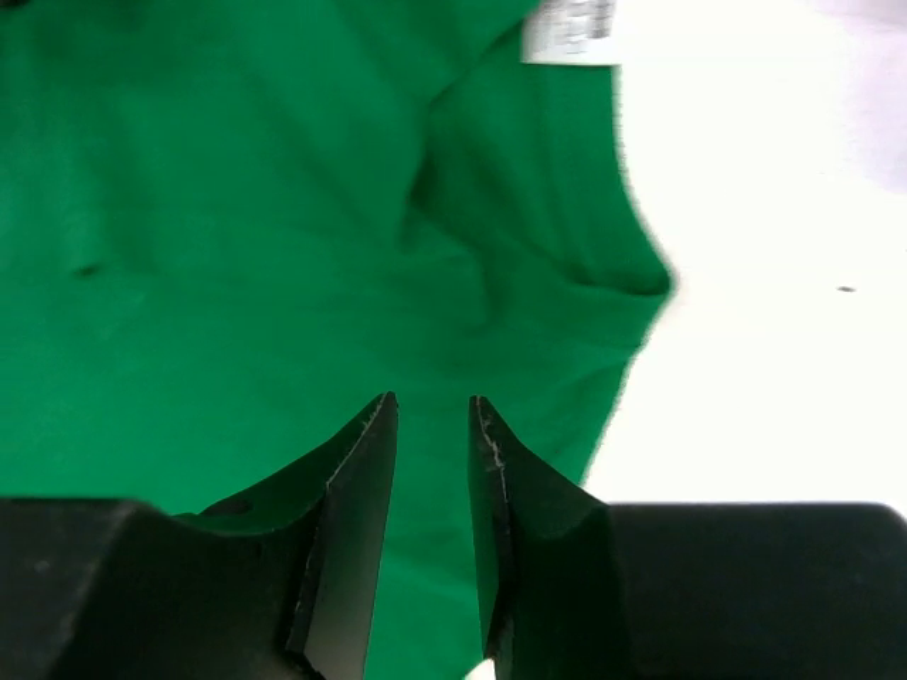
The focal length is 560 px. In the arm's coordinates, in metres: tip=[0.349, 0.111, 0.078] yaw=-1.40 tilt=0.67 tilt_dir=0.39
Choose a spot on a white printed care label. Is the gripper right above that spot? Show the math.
White printed care label: at (569, 31)
Where the gripper would land: (465, 354)
Error right in the image ≈ 0.033 m
Error up in the image ≈ 0.108 m
Image right, in the arm's axes = (cos(yaw), sin(yaw)) = (cos(-1.40), sin(-1.40)) = (0.170, -0.985)
Image up, in the arm's axes = (-sin(yaw), cos(yaw)) = (0.985, 0.170)
Move = error right × image right + error up × image up = 0.033 × (0.170, -0.985) + 0.108 × (0.985, 0.170) = (0.112, -0.014) m
Goal = tip + move = (0.349, 0.111) + (0.112, -0.014) = (0.461, 0.097) m
Length of the move = √(0.112² + (-0.014)²) = 0.113 m
Lined up (within 0.02 m)? 0.113 ≥ 0.02, so no
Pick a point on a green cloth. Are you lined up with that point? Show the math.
Green cloth: at (281, 211)
Where the gripper would land: (465, 354)
Error right in the image ≈ -0.068 m
Error up in the image ≈ 0.051 m
Image right, in the arm's axes = (cos(yaw), sin(yaw)) = (cos(-1.40), sin(-1.40)) = (0.170, -0.985)
Image up, in the arm's axes = (-sin(yaw), cos(yaw)) = (0.985, 0.170)
Move = error right × image right + error up × image up = -0.068 × (0.170, -0.985) + 0.051 × (0.985, 0.170) = (0.039, 0.076) m
Goal = tip + move = (0.349, 0.111) + (0.039, 0.076) = (0.388, 0.187) m
Length of the move = √(0.039² + 0.076²) = 0.085 m
Lined up (within 0.02 m)? 0.085 ≥ 0.02, so no
